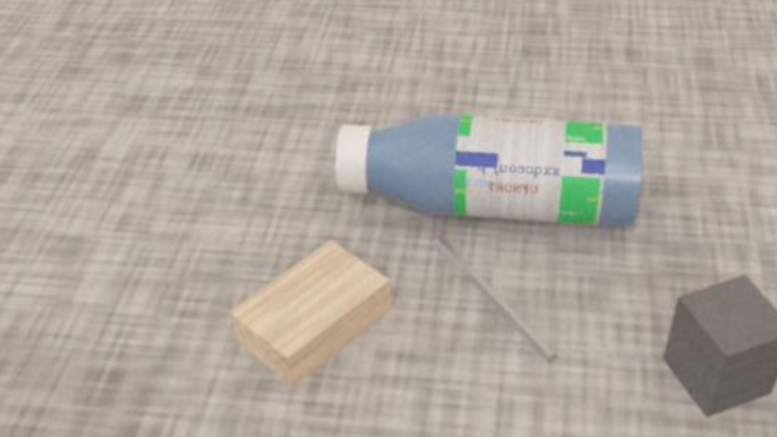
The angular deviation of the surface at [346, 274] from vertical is 90°.
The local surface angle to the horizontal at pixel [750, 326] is 0°.
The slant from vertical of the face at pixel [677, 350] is 0°.
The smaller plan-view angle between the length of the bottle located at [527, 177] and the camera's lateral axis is 9°.
